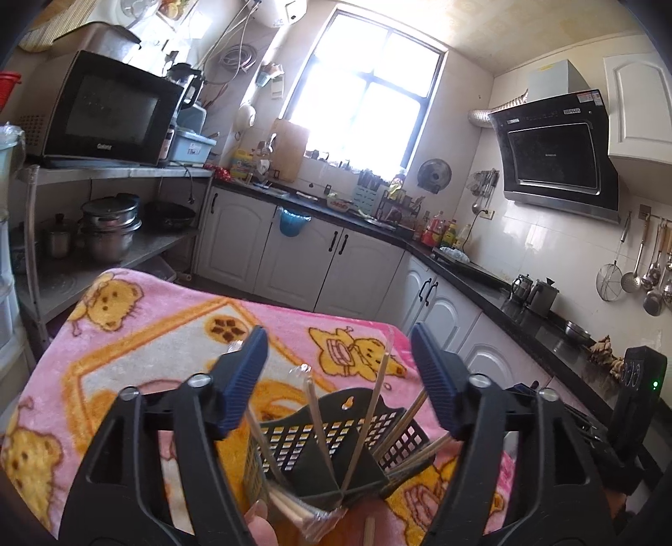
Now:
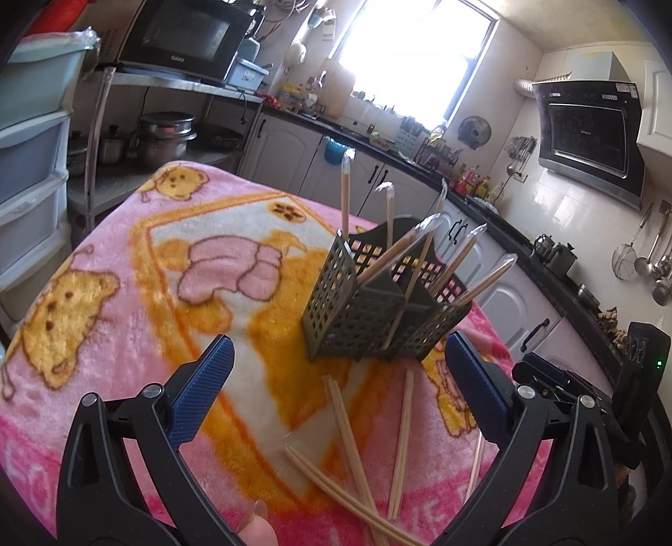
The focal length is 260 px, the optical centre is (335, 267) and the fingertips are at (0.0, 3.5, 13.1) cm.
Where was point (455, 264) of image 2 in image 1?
[413, 410]
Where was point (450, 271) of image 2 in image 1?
[407, 419]
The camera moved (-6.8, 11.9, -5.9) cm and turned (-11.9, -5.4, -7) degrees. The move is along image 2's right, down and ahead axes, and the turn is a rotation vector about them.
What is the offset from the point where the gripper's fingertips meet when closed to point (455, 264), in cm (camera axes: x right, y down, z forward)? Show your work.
In image 1: (413, 410)
Lens distortion: too large to triangulate
Depth ~ 32.5 cm
Right of the camera ~ 16.2 cm
Down from the camera ~ -0.5 cm
Offset = (right, down, depth) - fingertips = (16.2, -0.5, 32.5) - (0.0, 3.5, 13.1) = (16.2, -4.0, 19.4) cm
Is that point where the fingertips would close? no
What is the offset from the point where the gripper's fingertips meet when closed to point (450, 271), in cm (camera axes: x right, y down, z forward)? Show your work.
In image 1: (407, 419)
Lens distortion: too large to triangulate
Depth ~ 32.3 cm
Right of the camera ~ 15.4 cm
Down from the camera ~ 0.5 cm
Offset = (right, down, depth) - fingertips = (15.4, 0.5, 32.3) - (0.0, 3.5, 13.1) = (15.4, -3.0, 19.2) cm
Is that point where the fingertips would close? no
